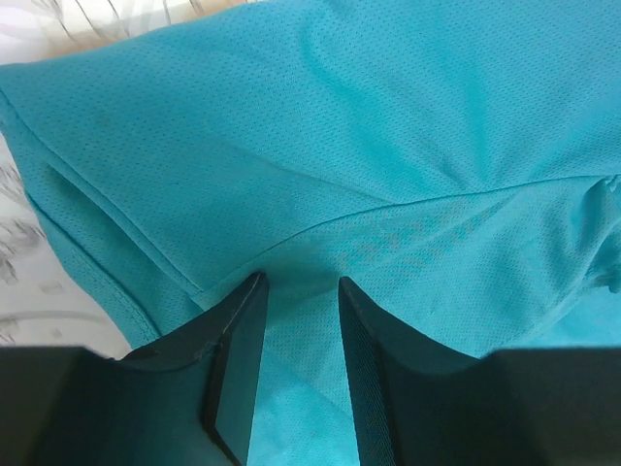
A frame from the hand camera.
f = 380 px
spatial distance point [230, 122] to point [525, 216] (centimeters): 12.9
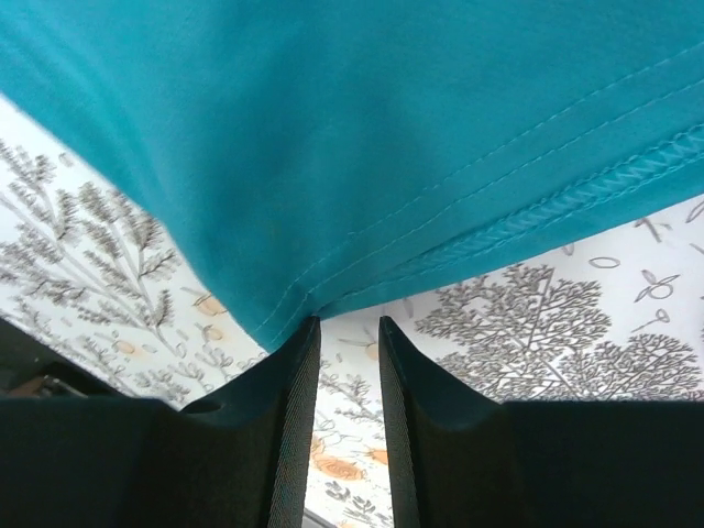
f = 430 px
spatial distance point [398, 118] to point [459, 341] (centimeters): 8.6
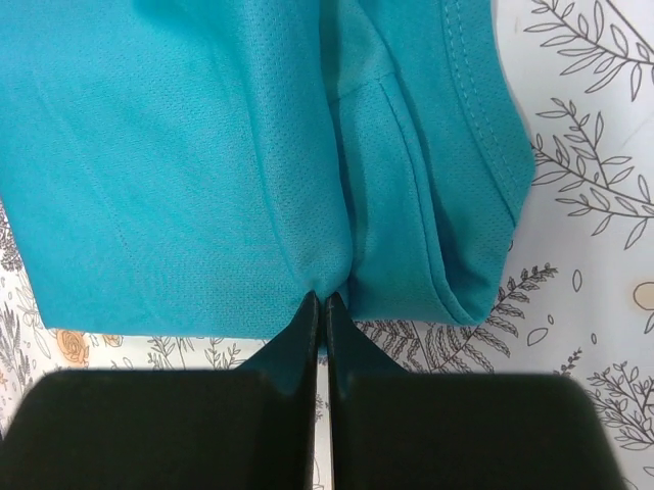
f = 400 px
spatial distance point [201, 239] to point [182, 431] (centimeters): 14.2
